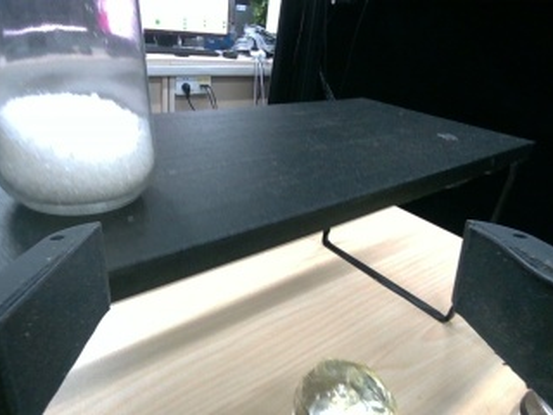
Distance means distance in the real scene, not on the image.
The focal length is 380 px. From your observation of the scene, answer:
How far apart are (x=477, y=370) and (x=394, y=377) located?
0.303 feet

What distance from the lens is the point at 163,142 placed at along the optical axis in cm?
24.5

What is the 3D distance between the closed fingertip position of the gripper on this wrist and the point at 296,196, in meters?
0.079

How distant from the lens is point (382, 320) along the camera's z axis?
443mm

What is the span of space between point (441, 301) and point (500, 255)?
1.479ft

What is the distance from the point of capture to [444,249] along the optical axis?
2.000 feet

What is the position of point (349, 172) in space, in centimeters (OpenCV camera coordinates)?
(4.5, -2.2, 23.5)

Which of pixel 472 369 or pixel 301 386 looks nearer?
pixel 301 386

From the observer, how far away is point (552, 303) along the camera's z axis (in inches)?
2.73

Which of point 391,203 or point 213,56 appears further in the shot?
point 213,56

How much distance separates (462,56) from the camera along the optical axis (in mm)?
1116

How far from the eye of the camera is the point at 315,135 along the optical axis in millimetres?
301

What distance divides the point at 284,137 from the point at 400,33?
117.1 centimetres

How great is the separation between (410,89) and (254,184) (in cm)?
120.6

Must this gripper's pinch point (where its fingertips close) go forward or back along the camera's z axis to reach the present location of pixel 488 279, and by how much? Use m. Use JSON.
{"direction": "back", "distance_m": 0.028}

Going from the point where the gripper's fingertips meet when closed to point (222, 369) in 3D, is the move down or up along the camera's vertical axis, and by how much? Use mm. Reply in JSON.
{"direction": "down", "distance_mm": 145}

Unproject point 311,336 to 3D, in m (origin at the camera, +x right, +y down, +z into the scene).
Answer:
(0.037, 0.138, 0.405)

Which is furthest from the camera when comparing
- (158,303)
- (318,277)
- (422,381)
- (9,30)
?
(318,277)

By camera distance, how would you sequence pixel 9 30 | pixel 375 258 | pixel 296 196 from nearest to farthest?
pixel 9 30 < pixel 296 196 < pixel 375 258

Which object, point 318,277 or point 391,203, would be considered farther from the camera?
point 318,277

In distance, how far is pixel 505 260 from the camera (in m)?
0.080

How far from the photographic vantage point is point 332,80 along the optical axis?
1.517m

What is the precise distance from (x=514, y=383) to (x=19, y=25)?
47.8 centimetres

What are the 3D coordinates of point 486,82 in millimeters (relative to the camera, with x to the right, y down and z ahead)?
(575, -345, 1068)

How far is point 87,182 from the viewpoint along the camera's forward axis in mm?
138

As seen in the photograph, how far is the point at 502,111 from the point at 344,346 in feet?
3.033

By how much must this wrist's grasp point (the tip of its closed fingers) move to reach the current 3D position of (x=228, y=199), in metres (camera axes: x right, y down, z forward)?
(-0.025, -0.011, 0.065)
